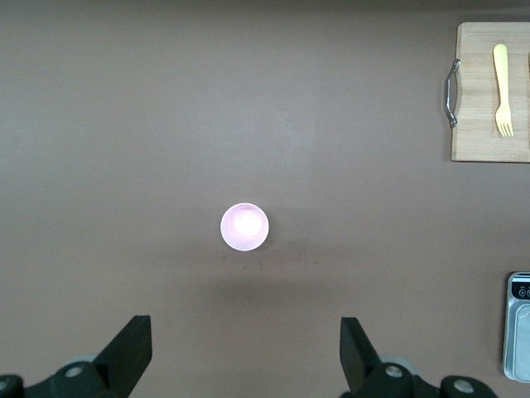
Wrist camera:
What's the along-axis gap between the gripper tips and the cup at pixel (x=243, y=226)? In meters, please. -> 0.412 meters.
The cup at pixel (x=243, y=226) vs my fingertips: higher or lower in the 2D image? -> Higher.
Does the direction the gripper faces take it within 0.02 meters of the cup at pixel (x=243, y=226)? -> No.
